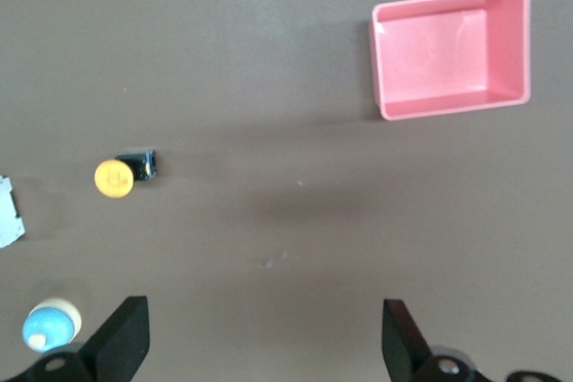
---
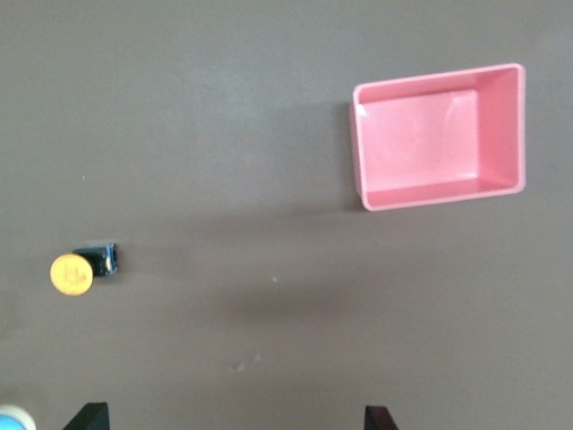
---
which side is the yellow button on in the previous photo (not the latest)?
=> left
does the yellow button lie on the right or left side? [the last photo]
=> left
